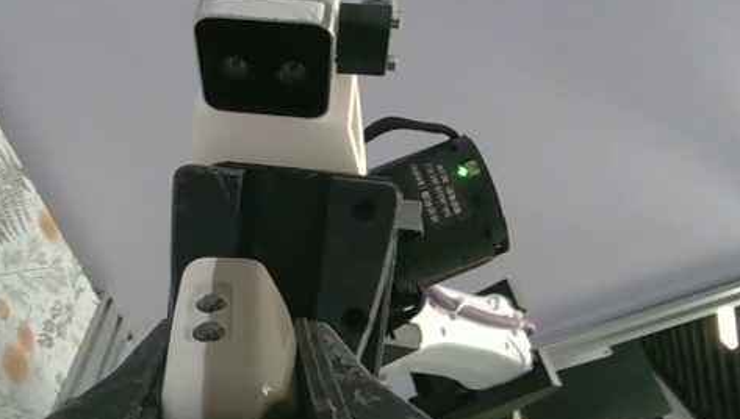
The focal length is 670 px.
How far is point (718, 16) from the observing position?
82.9cm

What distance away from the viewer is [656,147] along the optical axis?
881 mm

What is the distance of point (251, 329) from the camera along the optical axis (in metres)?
0.106

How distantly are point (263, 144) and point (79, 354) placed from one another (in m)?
0.596

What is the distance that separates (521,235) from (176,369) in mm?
832

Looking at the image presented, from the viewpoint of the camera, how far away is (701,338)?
458.4cm

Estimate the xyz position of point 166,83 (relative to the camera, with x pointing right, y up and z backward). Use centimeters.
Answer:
(-23.6, 14.6, -76.0)

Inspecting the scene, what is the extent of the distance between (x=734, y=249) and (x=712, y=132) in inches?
6.74

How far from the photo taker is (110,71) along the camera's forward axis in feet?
2.443

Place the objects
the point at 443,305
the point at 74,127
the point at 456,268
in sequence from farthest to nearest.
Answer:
the point at 74,127
the point at 443,305
the point at 456,268

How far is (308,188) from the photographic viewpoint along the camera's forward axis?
212 millimetres

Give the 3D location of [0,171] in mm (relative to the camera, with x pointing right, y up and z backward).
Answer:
(-404, 43, -685)

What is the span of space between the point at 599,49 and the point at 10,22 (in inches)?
26.23

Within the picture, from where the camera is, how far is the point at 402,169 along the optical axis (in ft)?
0.984

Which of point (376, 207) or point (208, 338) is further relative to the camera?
point (376, 207)

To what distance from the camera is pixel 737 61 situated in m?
0.853

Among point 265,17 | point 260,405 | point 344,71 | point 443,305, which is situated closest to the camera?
point 260,405

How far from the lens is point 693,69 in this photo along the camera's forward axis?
2.787ft

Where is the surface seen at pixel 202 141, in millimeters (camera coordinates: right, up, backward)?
(-57, 23, -224)

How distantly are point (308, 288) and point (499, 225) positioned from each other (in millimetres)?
113

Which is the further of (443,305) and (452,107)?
(452,107)

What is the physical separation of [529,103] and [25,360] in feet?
2.054

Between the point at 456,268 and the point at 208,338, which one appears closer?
the point at 208,338
